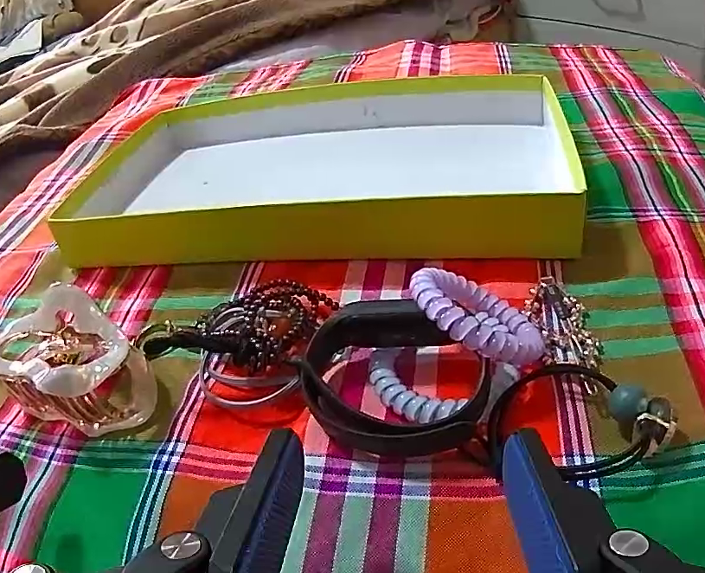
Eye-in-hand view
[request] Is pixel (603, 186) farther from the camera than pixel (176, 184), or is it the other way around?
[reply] Pixel (176, 184)
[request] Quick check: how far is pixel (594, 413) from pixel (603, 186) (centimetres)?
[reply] 14.6 cm
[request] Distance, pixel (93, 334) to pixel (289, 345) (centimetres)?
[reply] 7.9 cm
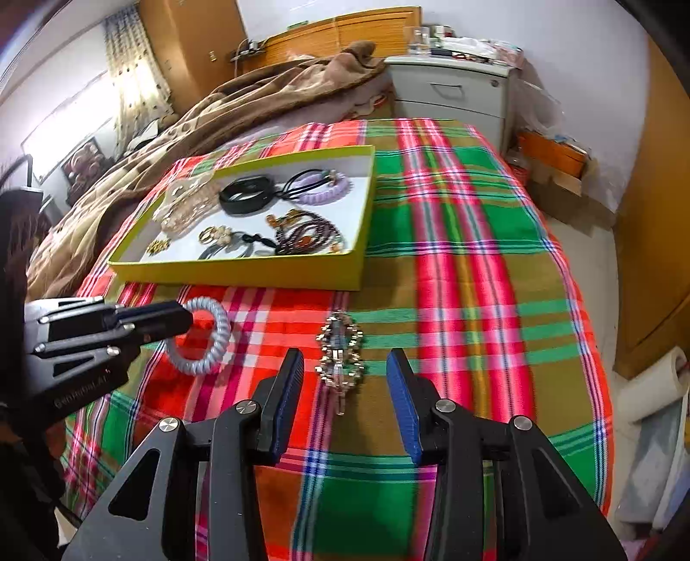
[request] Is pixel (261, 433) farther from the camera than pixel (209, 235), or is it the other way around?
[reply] Pixel (209, 235)
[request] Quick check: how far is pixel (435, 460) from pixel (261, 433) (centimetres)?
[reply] 5.3 cm
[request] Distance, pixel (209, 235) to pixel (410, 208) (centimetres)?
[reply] 18.5 cm
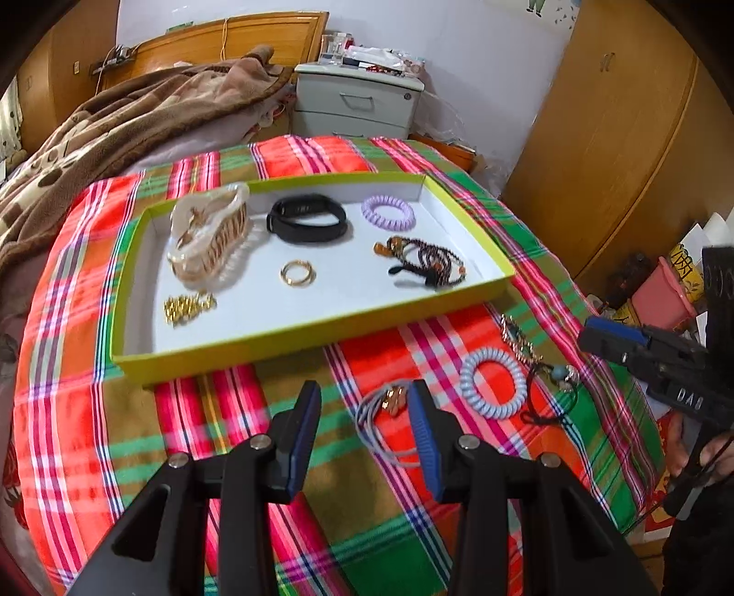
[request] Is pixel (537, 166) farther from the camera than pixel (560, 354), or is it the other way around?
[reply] Pixel (537, 166)
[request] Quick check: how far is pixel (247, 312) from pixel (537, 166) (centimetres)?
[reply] 132.2 cm
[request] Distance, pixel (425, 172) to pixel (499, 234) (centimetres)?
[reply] 13.5 cm
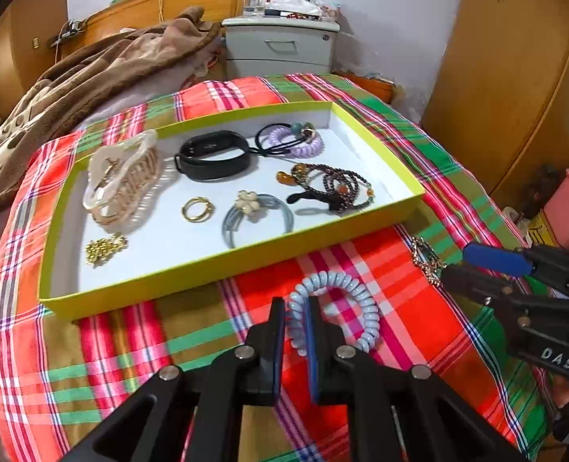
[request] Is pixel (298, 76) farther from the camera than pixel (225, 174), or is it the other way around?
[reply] Pixel (298, 76)
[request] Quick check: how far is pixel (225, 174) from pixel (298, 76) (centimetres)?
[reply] 29.1 cm
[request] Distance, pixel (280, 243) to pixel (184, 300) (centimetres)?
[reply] 6.9 cm
